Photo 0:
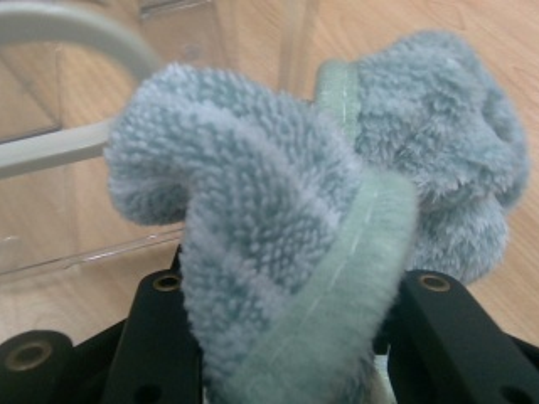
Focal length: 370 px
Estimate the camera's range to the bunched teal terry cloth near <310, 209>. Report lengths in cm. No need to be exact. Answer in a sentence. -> The bunched teal terry cloth near <310, 209> has a depth from the camera of 7 cm.
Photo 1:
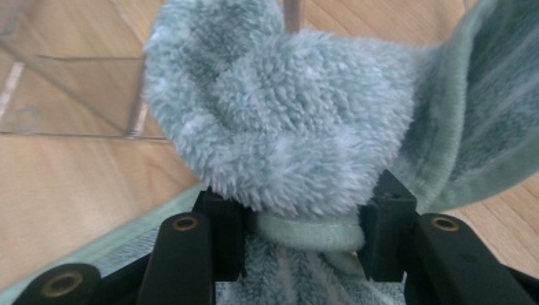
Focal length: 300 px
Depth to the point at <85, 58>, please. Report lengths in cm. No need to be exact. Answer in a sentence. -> Seen from the camera, the point at <85, 58> lies at a depth of 17 cm.
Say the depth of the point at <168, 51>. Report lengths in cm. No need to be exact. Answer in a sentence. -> The camera sees the point at <168, 51> at a depth of 8 cm.
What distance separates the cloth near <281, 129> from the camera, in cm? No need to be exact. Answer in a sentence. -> Measured from the camera, the cloth near <281, 129> is 8 cm away.
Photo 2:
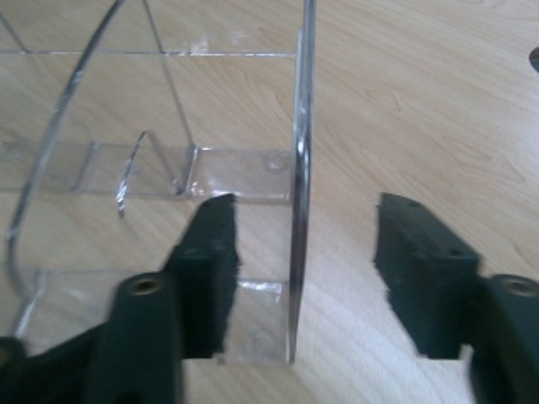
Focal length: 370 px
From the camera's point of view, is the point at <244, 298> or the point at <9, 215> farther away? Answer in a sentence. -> Between the point at <9, 215> and the point at <244, 298>, the object deeper in the scene is the point at <9, 215>.
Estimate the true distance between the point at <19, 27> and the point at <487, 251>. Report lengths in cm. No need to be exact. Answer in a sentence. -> From the point at <19, 27> to the point at <487, 251> it is 45 cm.
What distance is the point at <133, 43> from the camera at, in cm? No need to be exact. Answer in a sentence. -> The camera sees the point at <133, 43> at a depth of 34 cm.
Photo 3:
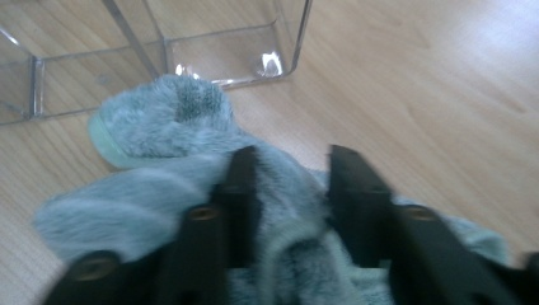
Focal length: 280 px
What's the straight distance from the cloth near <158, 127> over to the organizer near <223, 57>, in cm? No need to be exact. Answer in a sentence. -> The direct distance between the cloth near <158, 127> and the organizer near <223, 57> works out to 7 cm.
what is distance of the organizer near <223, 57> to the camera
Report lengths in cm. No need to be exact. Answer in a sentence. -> The picture puts the organizer near <223, 57> at a depth of 18 cm.
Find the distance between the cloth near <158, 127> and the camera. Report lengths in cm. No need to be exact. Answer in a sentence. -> From where the picture was taken, the cloth near <158, 127> is about 14 cm away.
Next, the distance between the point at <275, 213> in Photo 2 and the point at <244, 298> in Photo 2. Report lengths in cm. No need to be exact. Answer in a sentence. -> The distance of the point at <275, 213> in Photo 2 from the point at <244, 298> in Photo 2 is about 6 cm.
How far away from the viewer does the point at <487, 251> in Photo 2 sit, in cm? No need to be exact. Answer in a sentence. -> Looking through the camera, the point at <487, 251> in Photo 2 is about 22 cm away.
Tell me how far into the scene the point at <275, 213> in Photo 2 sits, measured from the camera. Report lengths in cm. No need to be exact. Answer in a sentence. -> In camera coordinates, the point at <275, 213> in Photo 2 has a depth of 24 cm.
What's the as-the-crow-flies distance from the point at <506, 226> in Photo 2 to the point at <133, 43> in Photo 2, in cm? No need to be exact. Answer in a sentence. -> The distance separating the point at <506, 226> in Photo 2 and the point at <133, 43> in Photo 2 is roughly 34 cm.
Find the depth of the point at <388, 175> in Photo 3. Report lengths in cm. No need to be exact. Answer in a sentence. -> In camera coordinates, the point at <388, 175> in Photo 3 has a depth of 16 cm.
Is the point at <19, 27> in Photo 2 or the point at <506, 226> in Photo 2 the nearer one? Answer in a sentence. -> Between the point at <19, 27> in Photo 2 and the point at <506, 226> in Photo 2, the lens is nearest to the point at <506, 226> in Photo 2.
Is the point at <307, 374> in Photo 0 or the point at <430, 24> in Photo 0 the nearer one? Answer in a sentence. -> Of the point at <307, 374> in Photo 0 and the point at <430, 24> in Photo 0, the shallower in depth is the point at <307, 374> in Photo 0.
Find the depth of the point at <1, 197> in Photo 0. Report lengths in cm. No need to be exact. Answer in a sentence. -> The camera depth at the point at <1, 197> in Photo 0 is 18 cm.
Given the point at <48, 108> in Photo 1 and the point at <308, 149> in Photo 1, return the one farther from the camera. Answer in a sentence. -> Looking at the point at <48, 108> in Photo 1 and the point at <308, 149> in Photo 1, the one further back is the point at <48, 108> in Photo 1.
